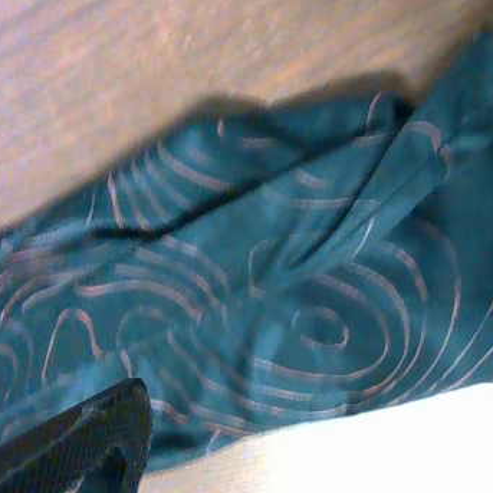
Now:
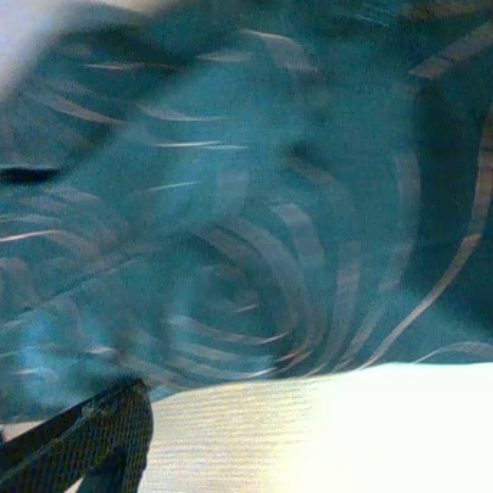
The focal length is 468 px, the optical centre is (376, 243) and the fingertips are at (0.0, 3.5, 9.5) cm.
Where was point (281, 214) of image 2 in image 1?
[391, 259]
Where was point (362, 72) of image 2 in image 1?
[480, 156]
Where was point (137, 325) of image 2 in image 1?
[212, 371]
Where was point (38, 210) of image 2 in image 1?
[131, 262]
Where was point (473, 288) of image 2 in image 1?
out of view
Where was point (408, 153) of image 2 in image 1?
out of view
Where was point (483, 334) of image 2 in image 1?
out of view
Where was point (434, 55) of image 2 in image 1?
out of view
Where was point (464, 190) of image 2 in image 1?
out of view
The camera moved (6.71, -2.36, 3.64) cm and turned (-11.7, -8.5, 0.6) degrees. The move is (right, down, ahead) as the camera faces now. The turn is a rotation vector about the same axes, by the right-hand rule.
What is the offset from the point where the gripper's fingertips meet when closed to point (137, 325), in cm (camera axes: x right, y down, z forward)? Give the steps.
Same point in image 1: (212, 371)
Lens distortion: small
Corrected for the turn = (212, 371) rotated by (11.7, 8.5, -0.6) degrees = (292, 271)
Disparity in x = 292 - 137 = 155 px
Pixels from centre = 292 - 376 = -84 px
Depth = (focal length * move right - pixels from centre * move ahead) / disparity = (468 * 6.71 - (-84) * 3.64) / 155 = (3140.28 - (-305.76)) / 155 = 3446.04 / 155 = 22.2 cm
Right of the camera = (x - centre x) * depth / focal length = (137 - 376) * 22.2 / 468 = -11.3 cm
Down from the camera = (y - centre y) * depth / focal length = (325 - 243) * 22.2 / 468 = 3.9 cm
From the fingertips = (right, down, depth) - fingertips = (-11.3, 3.9, 22.2) - (0.0, 3.5, 9.5) = (-11.3, 0.4, 12.7) cm
Between the fingers? no
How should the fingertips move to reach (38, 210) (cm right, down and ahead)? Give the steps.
Same point in image 1: (131, 262)
Lens distortion: small
Corrected for the turn = (131, 262) rotated by (11.7, 8.5, -0.6) degrees = (211, 169)
Disparity in x = 211 - 38 = 173 px
Pixels from centre = 211 - 376 = -165 px
Depth = (focal length * move right - pixels from centre * move ahead) / disparity = (468 * 6.71 - (-165) * 3.64) / 173 = (3140.28 - (-600.6)) / 173 = 3740.88 / 173 = 21.6 cm
Right of the camera ≈ -15.8 cm
Down from the camera ≈ -1.5 cm
From the fingertips = (right, down, depth) - fingertips = (-15.8, -1.5, 21.6) - (0.0, 3.5, 9.5) = (-15.8, -5.0, 12.1) cm
Between the fingers? no
